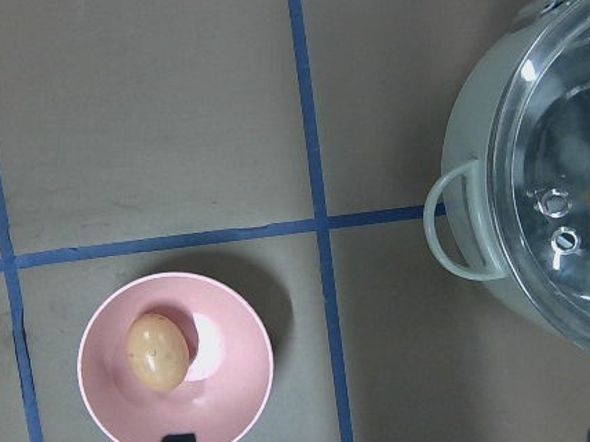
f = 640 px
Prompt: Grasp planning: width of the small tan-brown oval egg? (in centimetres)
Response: 4.3

